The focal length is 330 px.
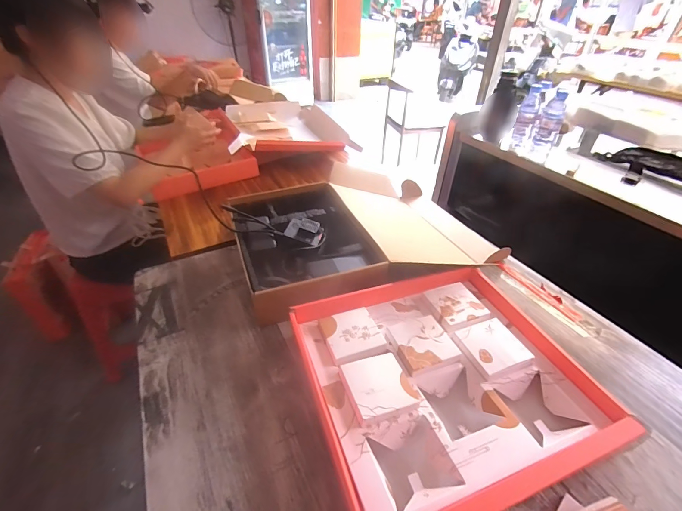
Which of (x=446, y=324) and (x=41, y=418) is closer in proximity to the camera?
(x=446, y=324)

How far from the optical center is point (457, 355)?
0.504m

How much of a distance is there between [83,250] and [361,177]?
0.928 metres

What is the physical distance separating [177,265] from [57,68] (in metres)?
0.707

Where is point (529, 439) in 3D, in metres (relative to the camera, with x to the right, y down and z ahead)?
(0.238, 0.233, 0.417)

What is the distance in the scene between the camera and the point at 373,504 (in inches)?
14.16

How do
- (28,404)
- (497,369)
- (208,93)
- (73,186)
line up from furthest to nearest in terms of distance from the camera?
(208,93), (28,404), (73,186), (497,369)

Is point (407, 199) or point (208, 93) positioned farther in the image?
point (208, 93)

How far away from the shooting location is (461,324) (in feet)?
1.813

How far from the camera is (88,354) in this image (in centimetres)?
134.3

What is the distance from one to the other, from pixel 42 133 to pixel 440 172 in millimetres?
1307

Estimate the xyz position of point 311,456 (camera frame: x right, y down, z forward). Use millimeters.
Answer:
(-40, 268, 441)

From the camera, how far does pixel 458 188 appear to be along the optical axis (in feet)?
8.118

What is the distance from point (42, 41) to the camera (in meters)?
0.879

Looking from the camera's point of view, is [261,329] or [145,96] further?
[145,96]

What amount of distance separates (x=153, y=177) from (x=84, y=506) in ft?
3.313

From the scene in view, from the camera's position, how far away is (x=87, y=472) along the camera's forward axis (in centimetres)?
106.7

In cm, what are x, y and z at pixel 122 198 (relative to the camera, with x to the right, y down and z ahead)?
(-62.9, -16.5, 95.1)

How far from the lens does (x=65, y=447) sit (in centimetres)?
112.6

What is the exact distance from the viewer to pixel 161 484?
0.410m

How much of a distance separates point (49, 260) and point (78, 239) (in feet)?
1.902

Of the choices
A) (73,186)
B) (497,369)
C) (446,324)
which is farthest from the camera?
(73,186)

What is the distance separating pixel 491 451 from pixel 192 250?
74.1 cm
